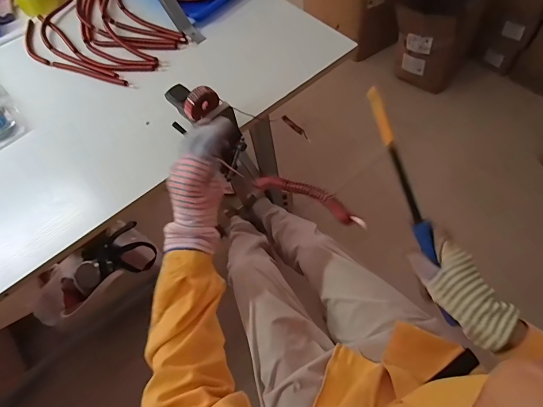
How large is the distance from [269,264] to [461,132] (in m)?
1.31

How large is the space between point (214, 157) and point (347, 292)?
393 millimetres

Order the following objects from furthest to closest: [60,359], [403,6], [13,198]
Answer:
[403,6] > [60,359] > [13,198]

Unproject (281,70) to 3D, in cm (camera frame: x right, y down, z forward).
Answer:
(1.8, -24.8, 66.2)

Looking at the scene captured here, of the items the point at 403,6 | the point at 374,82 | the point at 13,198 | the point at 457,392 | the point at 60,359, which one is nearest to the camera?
the point at 457,392

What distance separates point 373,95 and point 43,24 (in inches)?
30.76

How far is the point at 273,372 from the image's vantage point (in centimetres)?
57.5

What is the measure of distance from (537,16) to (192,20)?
4.144 ft

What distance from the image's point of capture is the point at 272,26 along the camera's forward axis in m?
0.71

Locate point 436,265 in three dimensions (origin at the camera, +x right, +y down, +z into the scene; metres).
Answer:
(0.201, 0.075, 0.430)

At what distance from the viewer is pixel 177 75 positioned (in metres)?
0.68

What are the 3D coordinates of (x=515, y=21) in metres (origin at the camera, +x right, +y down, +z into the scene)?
(0.911, -0.679, 1.318)

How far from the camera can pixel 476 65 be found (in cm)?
155.1

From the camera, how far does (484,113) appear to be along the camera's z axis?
5.329 ft

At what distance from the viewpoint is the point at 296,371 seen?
1.854 ft

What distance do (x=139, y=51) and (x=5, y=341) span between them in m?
1.01

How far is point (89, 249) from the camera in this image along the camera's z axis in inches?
39.42

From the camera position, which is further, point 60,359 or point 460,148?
point 460,148

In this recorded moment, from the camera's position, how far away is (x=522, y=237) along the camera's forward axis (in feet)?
5.09

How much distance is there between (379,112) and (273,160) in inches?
20.76

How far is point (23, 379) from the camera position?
112.8 cm

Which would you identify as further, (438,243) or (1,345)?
(1,345)

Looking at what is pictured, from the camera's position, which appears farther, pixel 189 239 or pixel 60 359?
pixel 60 359
